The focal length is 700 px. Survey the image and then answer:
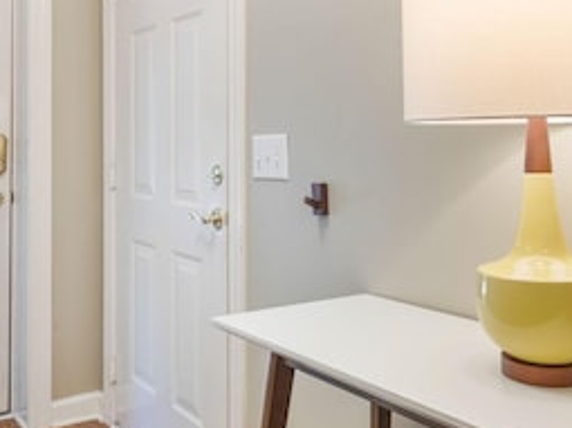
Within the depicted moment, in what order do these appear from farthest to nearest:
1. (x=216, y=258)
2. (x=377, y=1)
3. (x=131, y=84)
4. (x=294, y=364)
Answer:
(x=131, y=84) > (x=216, y=258) > (x=377, y=1) > (x=294, y=364)

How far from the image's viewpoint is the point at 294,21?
176 centimetres

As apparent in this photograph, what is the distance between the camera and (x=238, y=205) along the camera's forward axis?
200 cm

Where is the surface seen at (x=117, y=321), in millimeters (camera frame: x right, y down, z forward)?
(-661, 413, 2797)

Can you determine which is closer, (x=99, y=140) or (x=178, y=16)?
(x=178, y=16)

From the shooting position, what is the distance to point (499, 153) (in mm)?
1269

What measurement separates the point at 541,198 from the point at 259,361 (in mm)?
1163

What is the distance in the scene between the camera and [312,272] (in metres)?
1.77

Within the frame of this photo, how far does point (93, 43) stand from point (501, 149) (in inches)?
80.1

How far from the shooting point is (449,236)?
1.38m

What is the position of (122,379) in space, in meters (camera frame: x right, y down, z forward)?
(-0.63, 0.63, 2.78)

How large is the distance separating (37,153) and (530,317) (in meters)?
2.23

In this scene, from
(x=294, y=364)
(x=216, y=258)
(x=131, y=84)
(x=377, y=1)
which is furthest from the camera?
(x=131, y=84)

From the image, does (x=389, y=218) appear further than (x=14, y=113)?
No

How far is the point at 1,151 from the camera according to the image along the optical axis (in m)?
2.77

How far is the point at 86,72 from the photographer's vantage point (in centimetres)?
281

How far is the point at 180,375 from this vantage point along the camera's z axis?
7.73ft

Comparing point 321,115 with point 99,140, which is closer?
point 321,115

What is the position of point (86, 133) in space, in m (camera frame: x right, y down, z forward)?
(-0.82, -0.34, 2.83)

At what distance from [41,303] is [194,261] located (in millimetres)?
882

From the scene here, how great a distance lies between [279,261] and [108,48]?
52.8 inches

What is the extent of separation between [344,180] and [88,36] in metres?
1.62

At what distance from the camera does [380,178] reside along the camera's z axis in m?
1.55
